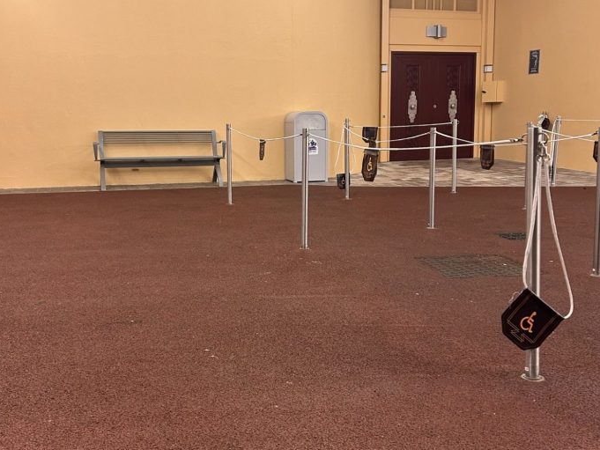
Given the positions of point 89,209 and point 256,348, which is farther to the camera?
point 89,209

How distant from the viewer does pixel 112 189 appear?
10553 mm

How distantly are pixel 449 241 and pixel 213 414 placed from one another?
405cm

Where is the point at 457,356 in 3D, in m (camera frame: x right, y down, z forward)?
(0.79, 0.66, 3.35)

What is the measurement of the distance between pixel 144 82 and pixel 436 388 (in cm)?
911

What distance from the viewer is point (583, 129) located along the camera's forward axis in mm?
12175

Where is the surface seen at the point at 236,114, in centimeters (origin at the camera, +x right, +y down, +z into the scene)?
(-109, -189, 1143)

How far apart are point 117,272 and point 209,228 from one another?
6.64 ft

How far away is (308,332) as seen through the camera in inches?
146

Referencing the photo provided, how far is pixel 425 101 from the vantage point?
1481 cm

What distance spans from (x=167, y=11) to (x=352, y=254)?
6.86 m

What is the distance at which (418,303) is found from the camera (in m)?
4.27

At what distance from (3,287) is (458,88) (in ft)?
40.1

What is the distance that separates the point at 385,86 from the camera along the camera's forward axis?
560 inches

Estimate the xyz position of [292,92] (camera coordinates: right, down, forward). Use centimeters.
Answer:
(-12, -233, 1163)

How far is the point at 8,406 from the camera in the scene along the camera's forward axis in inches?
109

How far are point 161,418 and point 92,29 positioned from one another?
9.26m

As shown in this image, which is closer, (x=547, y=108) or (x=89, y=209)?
(x=89, y=209)

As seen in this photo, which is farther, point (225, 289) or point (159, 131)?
point (159, 131)

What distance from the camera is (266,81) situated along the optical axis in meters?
11.5

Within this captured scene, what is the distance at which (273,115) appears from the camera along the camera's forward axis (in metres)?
11.6

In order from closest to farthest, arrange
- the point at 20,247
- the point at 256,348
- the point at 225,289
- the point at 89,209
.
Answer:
1. the point at 256,348
2. the point at 225,289
3. the point at 20,247
4. the point at 89,209

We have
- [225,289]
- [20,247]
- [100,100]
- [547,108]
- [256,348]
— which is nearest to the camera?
[256,348]
